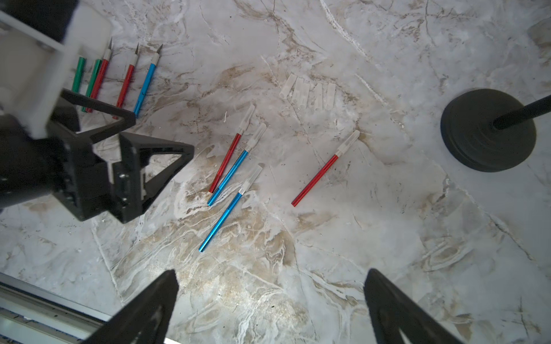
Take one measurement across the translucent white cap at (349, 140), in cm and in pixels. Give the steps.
True size ≈ 4.8 cm
Edge pixels: (336, 155), (358, 131)
Size in pixels = √((358 - 336)² + (155 - 131)²) = 33 px
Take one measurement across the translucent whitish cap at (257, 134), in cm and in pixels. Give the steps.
True size ≈ 5.0 cm
Edge pixels: (246, 150), (265, 124)
Size in pixels = √((265 - 246)² + (150 - 124)²) = 32 px
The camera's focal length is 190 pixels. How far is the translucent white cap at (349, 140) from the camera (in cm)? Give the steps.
Distance from the camera = focal length · true size / size in pixels = 190 · 4.8 / 33 = 27.6 cm
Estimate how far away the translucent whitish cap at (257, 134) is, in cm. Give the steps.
Distance from the camera = focal length · true size / size in pixels = 190 · 5.0 / 32 = 29.7 cm
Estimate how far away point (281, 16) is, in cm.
34.3
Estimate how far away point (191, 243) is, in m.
0.282
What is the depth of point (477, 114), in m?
0.274
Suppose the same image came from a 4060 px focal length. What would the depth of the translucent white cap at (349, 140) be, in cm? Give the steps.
Distance from the camera = focal length · true size / size in pixels = 4060 · 4.8 / 33 = 590.5 cm
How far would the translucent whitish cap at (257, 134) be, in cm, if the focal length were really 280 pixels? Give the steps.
Distance from the camera = focal length · true size / size in pixels = 280 · 5.0 / 32 = 43.8 cm
